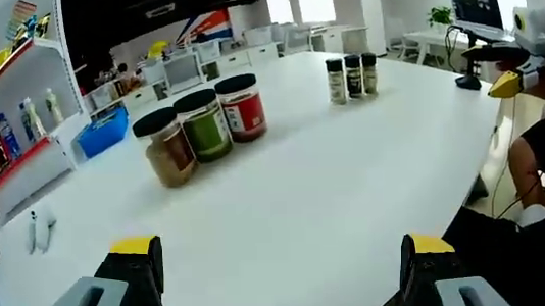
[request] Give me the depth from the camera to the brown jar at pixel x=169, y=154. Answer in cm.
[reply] around 31.9 centimetres
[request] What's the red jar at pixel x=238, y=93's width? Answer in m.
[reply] around 0.071 metres
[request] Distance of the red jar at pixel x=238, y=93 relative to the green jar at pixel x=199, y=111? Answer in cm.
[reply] around 8.0 centimetres
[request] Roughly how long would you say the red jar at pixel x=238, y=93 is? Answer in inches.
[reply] around 5.2 inches
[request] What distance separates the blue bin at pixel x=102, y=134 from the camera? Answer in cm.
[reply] around 58.2 centimetres
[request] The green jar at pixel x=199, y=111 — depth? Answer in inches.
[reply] around 13.7 inches
